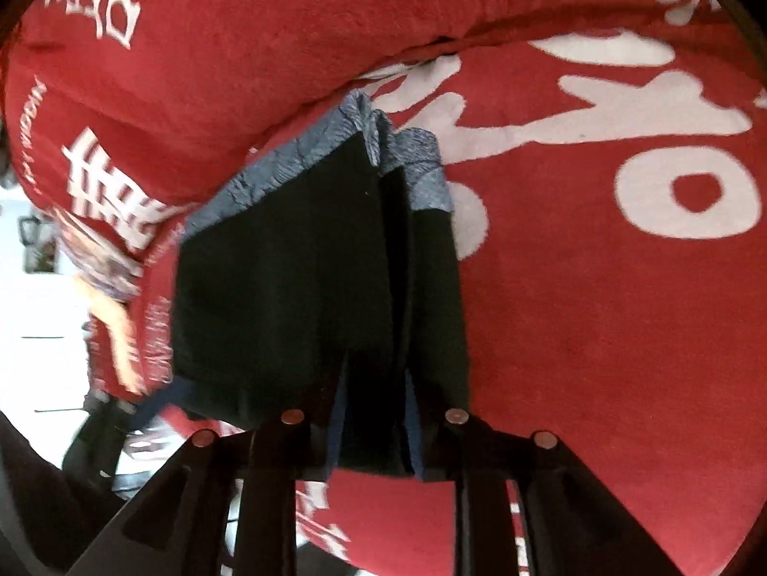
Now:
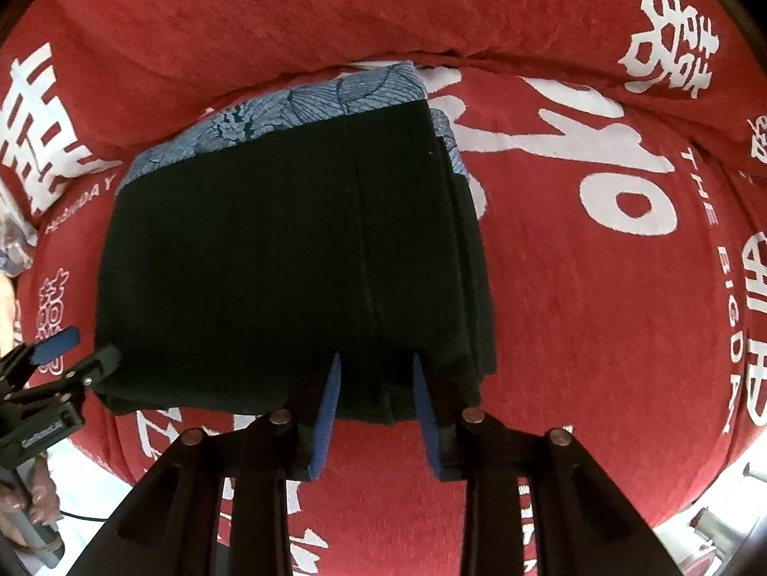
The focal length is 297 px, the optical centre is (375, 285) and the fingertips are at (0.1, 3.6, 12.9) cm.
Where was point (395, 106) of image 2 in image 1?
[336, 149]
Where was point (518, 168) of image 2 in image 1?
[529, 168]
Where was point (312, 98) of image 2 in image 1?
[283, 158]
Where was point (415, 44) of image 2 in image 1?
[398, 44]
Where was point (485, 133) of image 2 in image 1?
[489, 130]
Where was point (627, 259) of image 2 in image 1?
[685, 277]
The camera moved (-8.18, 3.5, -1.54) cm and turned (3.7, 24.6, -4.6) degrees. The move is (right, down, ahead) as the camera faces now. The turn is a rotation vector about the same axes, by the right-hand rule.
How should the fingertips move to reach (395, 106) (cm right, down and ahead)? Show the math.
In image 1: (336, 149)
Lens distortion: significant, but it mostly cancels in the depth
Corrected for the turn = (336, 149) rotated by (-3.7, -24.6, 4.6) degrees = (205, 144)
Parallax in x = 205 - 395 = -190 px
Pixels from centre = 205 - 375 = -170 px
Depth = (focal length · move right - pixels from centre · move ahead) / parallax = (297 · (-8.18) - (-170) · (-1.54)) / (-190) = (-2429.46 - 261.8) / (-190) = -2691.26 / (-190) = 14.2 cm
Right of the camera ≈ 1.1 cm
Down from the camera ≈ -9.8 cm
Offset = (right, down, depth) - fingertips = (1.1, -9.8, 14.2) - (0.1, 3.6, 12.9) = (1.0, -13.4, 1.3) cm
Between the fingers? no
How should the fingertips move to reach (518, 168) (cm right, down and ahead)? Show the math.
In image 1: (529, 168)
Lens distortion: significant, but it mostly cancels in the depth
Corrected for the turn = (529, 168) rotated by (-3.7, -24.6, 4.6) degrees = (395, 208)
Parallax in x = 395 - 518 = -123 px
Pixels from centre = 395 - 375 = 20 px
Depth = (focal length · move right - pixels from centre · move ahead) / parallax = (297 · (-8.18) - 20 · (-1.54)) / (-123) = (-2429.46 - (-30.8)) / (-123) = -2398.66 / (-123) = 19.5 cm
Right of the camera ≈ 10.8 cm
Down from the camera ≈ -8.9 cm
Offset = (right, down, depth) - fingertips = (10.8, -8.9, 19.5) - (0.1, 3.6, 12.9) = (10.7, -12.5, 6.6) cm
Between the fingers? no
